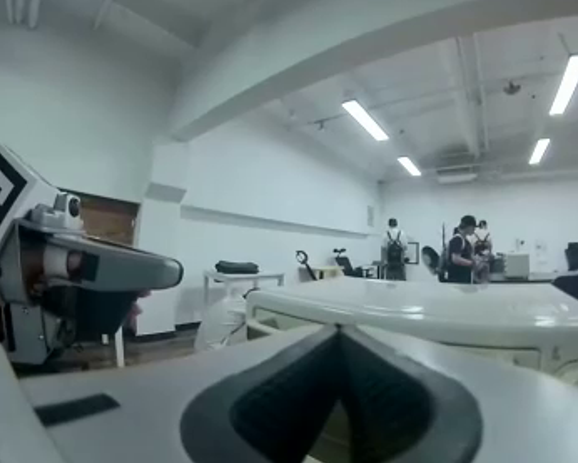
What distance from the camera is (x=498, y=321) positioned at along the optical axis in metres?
0.17

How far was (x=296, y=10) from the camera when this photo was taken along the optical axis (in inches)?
53.18

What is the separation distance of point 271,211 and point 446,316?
354.8cm

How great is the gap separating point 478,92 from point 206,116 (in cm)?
370.6

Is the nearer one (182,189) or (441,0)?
(441,0)

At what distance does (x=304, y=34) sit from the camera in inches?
50.18

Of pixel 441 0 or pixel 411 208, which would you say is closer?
pixel 441 0

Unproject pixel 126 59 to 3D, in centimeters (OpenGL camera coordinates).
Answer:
(-182.9, 172.5, -218.1)

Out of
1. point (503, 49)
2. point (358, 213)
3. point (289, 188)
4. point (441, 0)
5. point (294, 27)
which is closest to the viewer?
point (441, 0)

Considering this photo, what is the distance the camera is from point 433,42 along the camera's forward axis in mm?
931

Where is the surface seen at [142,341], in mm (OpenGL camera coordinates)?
(-1544, -1153, -2489)

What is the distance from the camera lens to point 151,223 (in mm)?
2557

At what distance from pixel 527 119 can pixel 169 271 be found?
5399 mm

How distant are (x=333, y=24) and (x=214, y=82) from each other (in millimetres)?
1196

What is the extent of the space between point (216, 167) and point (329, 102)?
73.68 inches

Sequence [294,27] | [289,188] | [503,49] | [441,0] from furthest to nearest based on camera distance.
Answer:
[289,188]
[503,49]
[294,27]
[441,0]

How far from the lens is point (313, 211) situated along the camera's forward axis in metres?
4.30

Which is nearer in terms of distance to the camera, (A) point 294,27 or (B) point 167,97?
(A) point 294,27

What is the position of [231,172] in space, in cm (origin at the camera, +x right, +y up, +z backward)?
(-76.0, 74.1, -323.7)

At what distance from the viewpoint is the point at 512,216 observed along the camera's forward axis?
3945mm

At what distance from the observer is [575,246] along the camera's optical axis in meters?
2.97

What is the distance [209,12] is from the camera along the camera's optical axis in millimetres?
2030

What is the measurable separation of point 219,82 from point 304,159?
241.5cm
